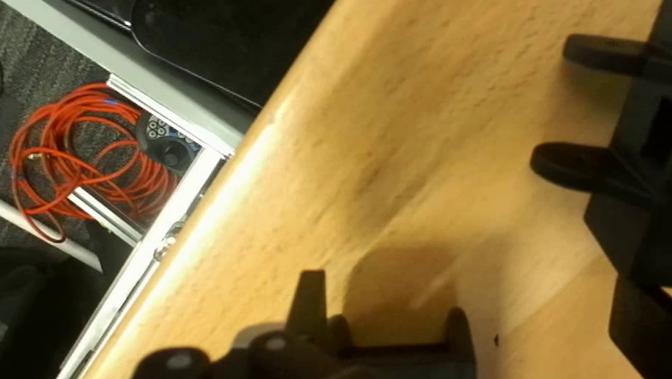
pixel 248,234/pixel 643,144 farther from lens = Pixel 248,234.
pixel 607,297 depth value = 0.188m.
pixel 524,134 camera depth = 0.161m.
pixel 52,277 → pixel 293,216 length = 1.252m.
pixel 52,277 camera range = 1.249m.
